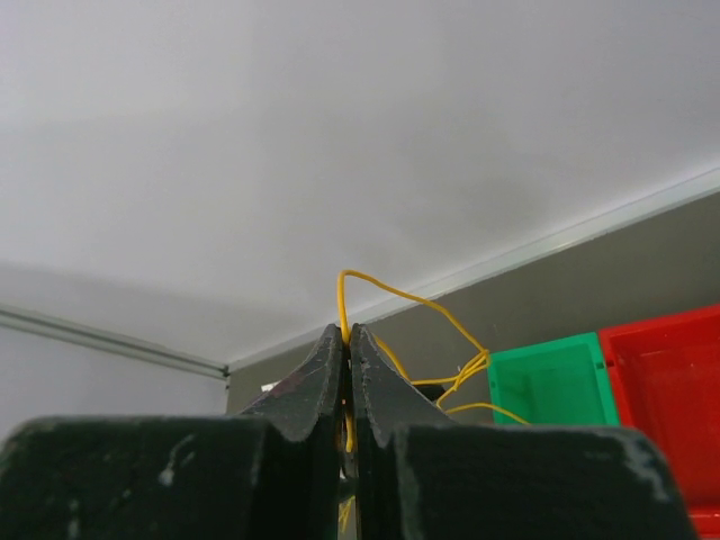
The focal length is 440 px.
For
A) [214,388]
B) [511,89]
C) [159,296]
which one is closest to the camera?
[511,89]

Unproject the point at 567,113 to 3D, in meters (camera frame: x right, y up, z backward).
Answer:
(0.208, 0.161, -0.437)

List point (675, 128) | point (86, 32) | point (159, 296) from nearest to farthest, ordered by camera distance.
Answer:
point (86, 32)
point (675, 128)
point (159, 296)

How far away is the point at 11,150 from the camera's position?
1.502ft

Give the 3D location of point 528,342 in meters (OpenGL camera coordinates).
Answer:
(0.215, -0.088, -0.561)

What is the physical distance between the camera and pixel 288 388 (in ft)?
0.294

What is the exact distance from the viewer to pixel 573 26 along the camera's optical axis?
1.187 ft

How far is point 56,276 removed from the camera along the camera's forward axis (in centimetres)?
67.5

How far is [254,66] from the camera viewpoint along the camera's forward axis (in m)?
0.386

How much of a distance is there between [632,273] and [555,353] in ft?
0.475

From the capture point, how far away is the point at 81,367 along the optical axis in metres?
0.821

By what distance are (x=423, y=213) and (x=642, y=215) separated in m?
0.266

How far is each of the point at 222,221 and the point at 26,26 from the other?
0.897 feet

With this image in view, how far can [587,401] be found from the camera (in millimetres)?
486

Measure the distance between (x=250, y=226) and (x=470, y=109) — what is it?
1.027 ft

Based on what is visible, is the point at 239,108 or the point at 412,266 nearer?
the point at 239,108

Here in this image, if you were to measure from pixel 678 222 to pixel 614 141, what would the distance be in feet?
0.417

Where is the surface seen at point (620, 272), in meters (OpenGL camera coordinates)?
(0.309, 0.001, -0.518)

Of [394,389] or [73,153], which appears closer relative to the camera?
[394,389]

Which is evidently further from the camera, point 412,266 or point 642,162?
point 412,266

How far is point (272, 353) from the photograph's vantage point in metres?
0.919

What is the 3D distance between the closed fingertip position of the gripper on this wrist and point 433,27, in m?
0.314

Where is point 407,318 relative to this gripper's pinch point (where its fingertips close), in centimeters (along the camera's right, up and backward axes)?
(8.1, -5.2, -55.9)

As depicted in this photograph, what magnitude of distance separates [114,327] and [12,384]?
17.6 cm

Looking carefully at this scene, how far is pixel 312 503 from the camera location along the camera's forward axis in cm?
5.5

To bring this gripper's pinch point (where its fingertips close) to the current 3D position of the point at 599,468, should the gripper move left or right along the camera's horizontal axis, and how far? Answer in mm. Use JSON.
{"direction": "right", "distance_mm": 21}

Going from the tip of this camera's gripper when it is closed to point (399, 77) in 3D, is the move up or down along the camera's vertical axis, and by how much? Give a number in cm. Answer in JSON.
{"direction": "up", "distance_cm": 19.9}
